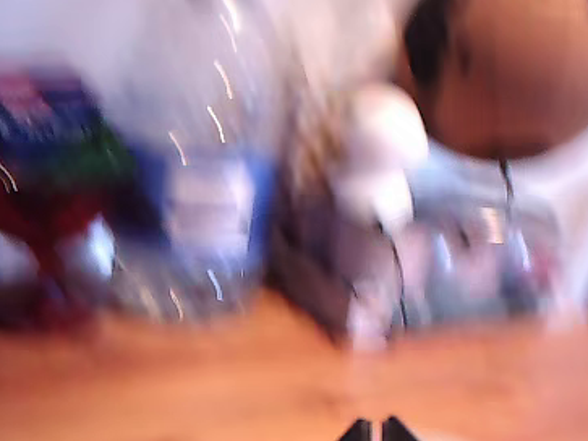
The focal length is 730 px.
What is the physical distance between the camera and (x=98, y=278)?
73.4 cm

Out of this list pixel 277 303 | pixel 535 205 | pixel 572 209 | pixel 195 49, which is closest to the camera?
pixel 195 49

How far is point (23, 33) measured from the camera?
69.9 centimetres

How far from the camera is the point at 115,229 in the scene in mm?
715

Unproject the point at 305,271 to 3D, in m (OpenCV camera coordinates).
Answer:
(0.012, 0.056, 0.799)

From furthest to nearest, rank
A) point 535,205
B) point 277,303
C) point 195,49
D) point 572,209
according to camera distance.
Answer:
point 572,209 > point 535,205 > point 277,303 > point 195,49

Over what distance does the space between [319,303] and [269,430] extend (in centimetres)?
22.7

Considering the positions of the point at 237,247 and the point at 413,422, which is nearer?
the point at 413,422

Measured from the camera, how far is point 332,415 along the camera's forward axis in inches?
23.43

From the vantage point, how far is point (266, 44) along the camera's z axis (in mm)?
675

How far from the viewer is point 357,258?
2.387 feet

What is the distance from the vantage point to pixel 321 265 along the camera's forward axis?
782mm

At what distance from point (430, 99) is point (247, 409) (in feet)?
1.19

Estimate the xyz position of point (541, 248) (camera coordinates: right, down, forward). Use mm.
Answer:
(274, 31, 793)

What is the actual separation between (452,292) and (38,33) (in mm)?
468

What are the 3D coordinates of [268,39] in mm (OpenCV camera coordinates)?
(-22, -161, 678)

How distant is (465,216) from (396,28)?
21.7 cm

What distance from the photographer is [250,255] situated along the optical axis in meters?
0.72

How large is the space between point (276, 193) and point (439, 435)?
11.29 inches

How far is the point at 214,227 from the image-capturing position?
0.68 m

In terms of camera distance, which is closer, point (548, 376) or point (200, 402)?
point (200, 402)

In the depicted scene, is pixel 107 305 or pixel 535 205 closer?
pixel 107 305

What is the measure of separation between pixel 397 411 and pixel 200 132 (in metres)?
0.30
